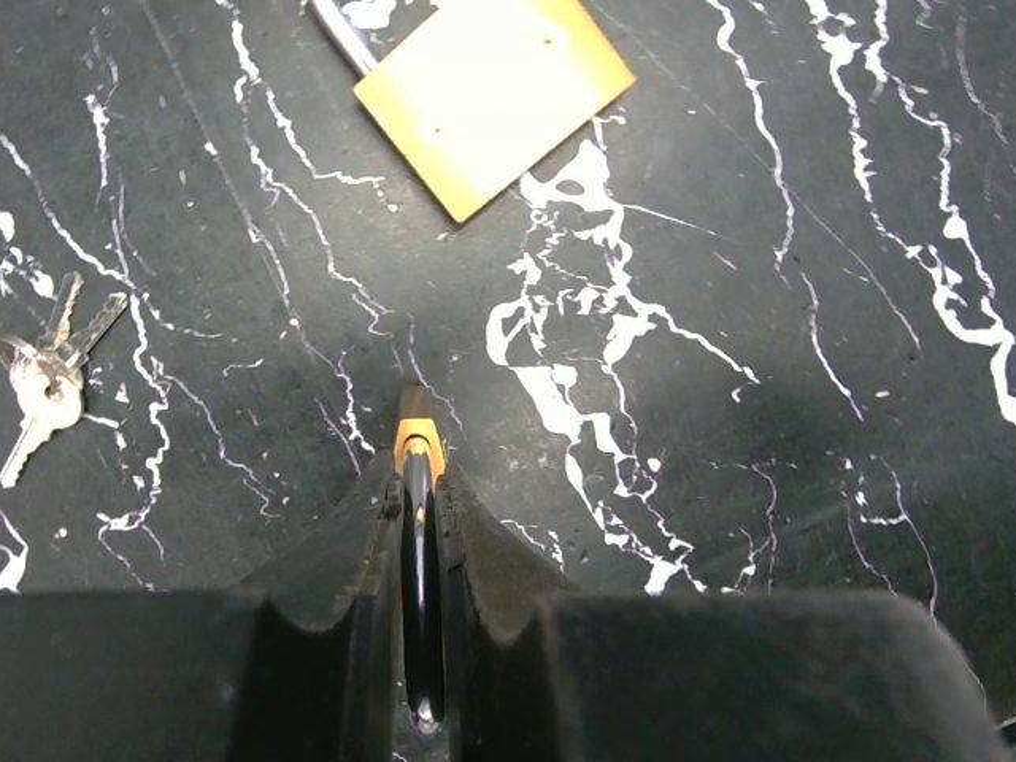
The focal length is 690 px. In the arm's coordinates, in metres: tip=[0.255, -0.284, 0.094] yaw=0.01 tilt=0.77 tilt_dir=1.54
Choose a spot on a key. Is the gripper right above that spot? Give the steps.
Key: pixel (48, 400)
Going straight down, the gripper lands at: (415, 415)
Offset right in the image ≈ -0.118 m
Offset up in the image ≈ 0.006 m
Image right, in the arm's axes = (cos(yaw), sin(yaw)) = (cos(0.01), sin(0.01)) = (1.000, 0.010)
Image up, in the arm's axes = (-sin(yaw), cos(yaw)) = (-0.010, 1.000)
Move = offset right · image right + offset up · image up = -0.118 · (1.000, 0.010) + 0.006 · (-0.010, 1.000) = (-0.118, 0.005) m
New position = tip + move = (0.255, -0.284) + (-0.118, 0.005) = (0.137, -0.279) m
Length of the move = √((-0.118)² + 0.005²) = 0.118 m
Lined up (within 0.02 m)? 0.118 ≥ 0.02, so no
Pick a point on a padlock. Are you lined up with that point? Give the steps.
Padlock: pixel (505, 70)
Going straight down, the gripper lands at: (415, 415)
Offset right in the image ≈ 0.025 m
Offset up in the image ≈ 0.102 m
Image right, in the arm's axes = (cos(yaw), sin(yaw)) = (cos(0.01), sin(0.01)) = (1.000, 0.010)
Image up, in the arm's axes = (-sin(yaw), cos(yaw)) = (-0.010, 1.000)
Move = offset right · image right + offset up · image up = 0.025 · (1.000, 0.010) + 0.102 · (-0.010, 1.000) = (0.024, 0.102) m
New position = tip + move = (0.255, -0.284) + (0.024, 0.102) = (0.279, -0.182) m
Length of the move = √(0.024² + 0.102²) = 0.105 m
Lined up (within 0.02 m)? 0.105 ≥ 0.02, so no
